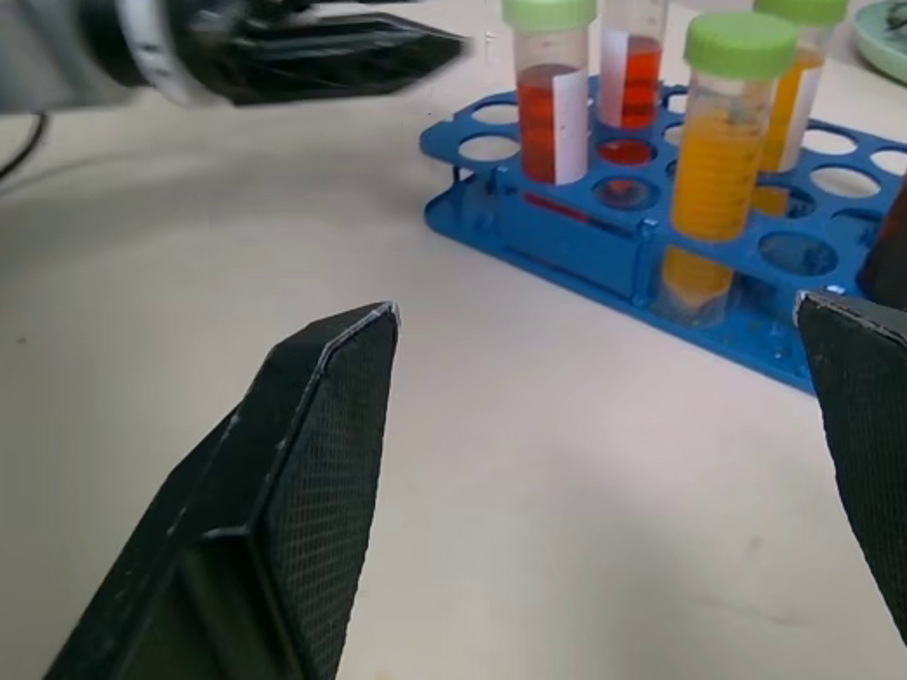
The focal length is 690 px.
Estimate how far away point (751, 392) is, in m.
0.251
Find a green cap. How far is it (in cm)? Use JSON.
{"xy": [734, 46], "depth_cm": 20.7}
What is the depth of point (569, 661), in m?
0.174
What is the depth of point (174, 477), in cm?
6.1
